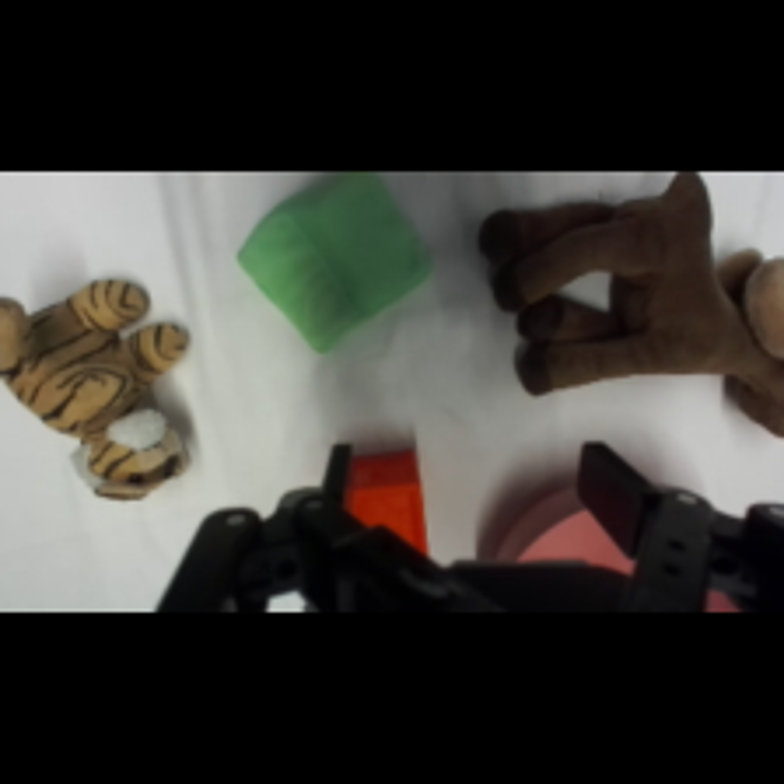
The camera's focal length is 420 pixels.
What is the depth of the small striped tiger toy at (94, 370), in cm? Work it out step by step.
Actual size ≈ 12.2 cm
Edge pixels: (94, 285), (94, 484)
Apparent size = 484 − 285 = 199 px
Distance from the camera = focal length × actual size / apparent size = 420 × 12.2 / 199 = 25.7 cm
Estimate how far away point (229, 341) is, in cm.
28.8
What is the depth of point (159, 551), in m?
0.33
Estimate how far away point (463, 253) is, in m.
0.28
